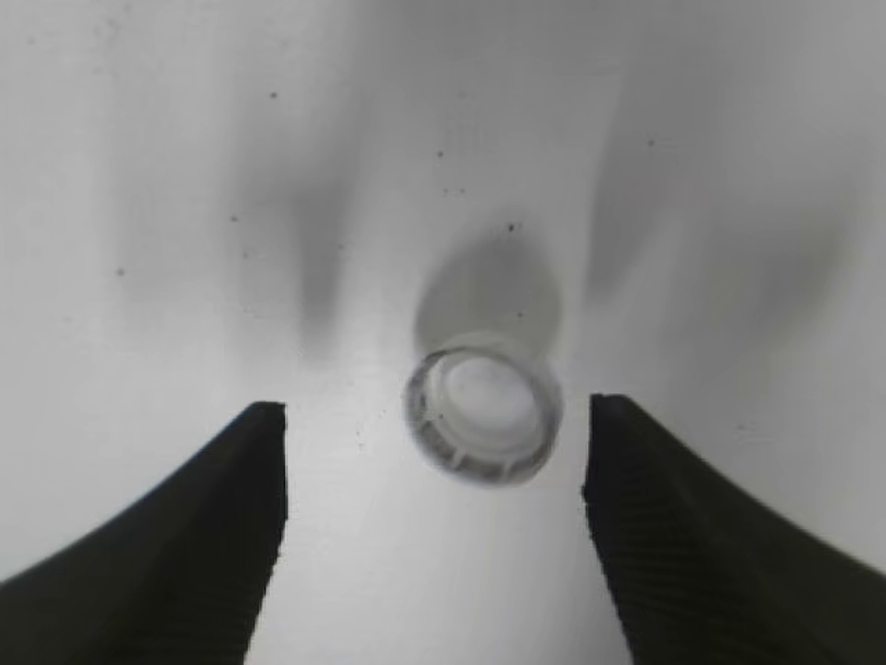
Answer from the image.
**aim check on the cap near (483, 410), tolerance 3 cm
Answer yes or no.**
Yes.

